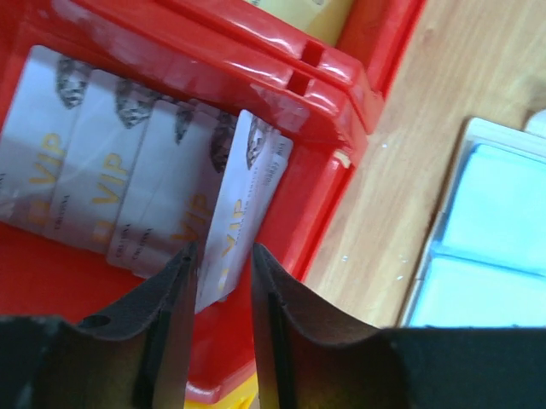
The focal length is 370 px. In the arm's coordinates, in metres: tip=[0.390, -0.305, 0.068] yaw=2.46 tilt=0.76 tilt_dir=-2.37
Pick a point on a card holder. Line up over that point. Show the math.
Card holder: pixel (502, 239)
Where the gripper would land: (220, 244)
Gap right in the image: about 0.180 m
Gap up in the image: about -0.011 m
Image right, in the arm's axes = (cos(yaw), sin(yaw)) = (cos(2.46), sin(2.46)) = (-0.777, 0.630)
Image up, in the arm's axes = (-sin(yaw), cos(yaw)) = (-0.630, -0.777)
Move = gap right * image right + gap up * image up = 0.180 * (-0.777, 0.630) + (-0.011) * (-0.630, -0.777) = (-0.133, 0.122) m
Goal = tip + move = (0.390, -0.305) + (-0.133, 0.122) = (0.257, -0.183) m
Length of the move = sqrt((-0.133)^2 + 0.122^2) = 0.180 m
Lined up before moving (within 0.02 m)? 0.180 >= 0.02, so no
